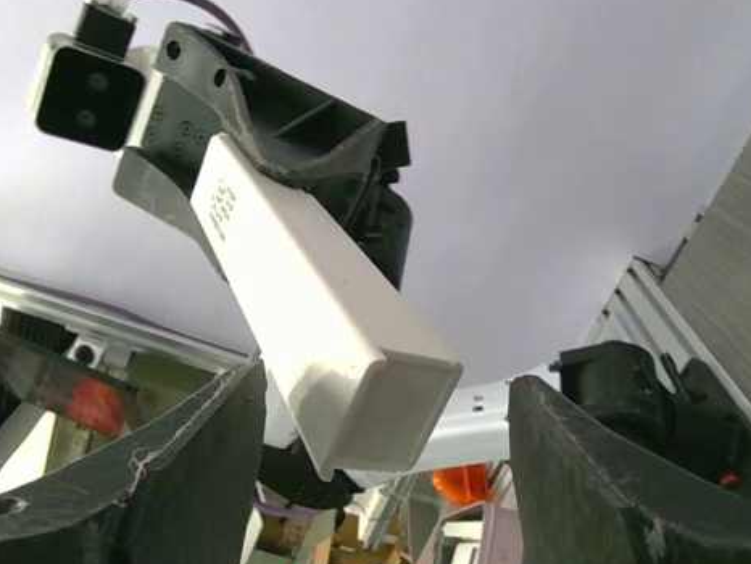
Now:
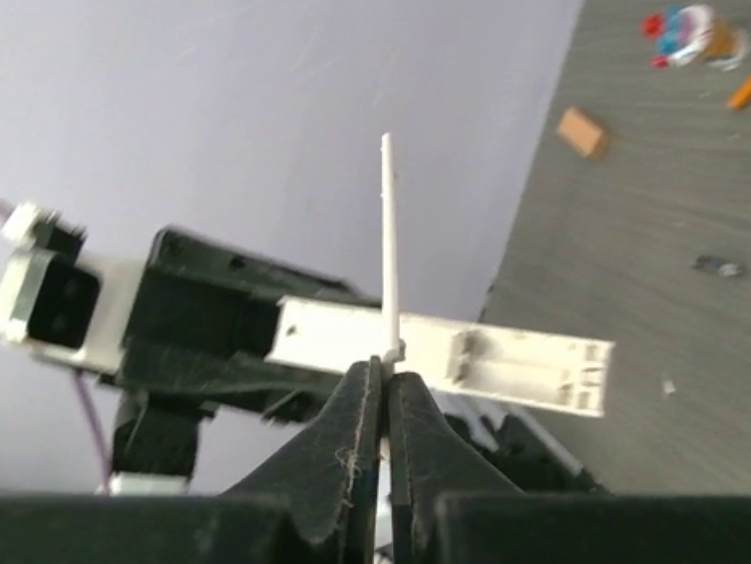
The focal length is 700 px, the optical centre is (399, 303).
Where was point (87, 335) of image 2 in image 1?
moved
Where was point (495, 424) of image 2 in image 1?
[678, 366]
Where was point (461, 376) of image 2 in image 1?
moved
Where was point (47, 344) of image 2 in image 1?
moved
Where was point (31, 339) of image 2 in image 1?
moved
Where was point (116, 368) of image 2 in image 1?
moved
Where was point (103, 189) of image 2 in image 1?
[309, 48]
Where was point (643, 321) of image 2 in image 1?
out of view
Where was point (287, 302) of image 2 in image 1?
moved
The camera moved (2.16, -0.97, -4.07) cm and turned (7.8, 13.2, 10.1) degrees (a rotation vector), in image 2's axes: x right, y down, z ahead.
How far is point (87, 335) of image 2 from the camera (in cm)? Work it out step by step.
In image 1: it moved, so can't triangulate
Depth by eye ≈ 33.8 cm
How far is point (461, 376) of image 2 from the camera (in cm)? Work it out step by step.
In image 1: it moved, so can't triangulate
Depth by eye ≈ 28.1 cm
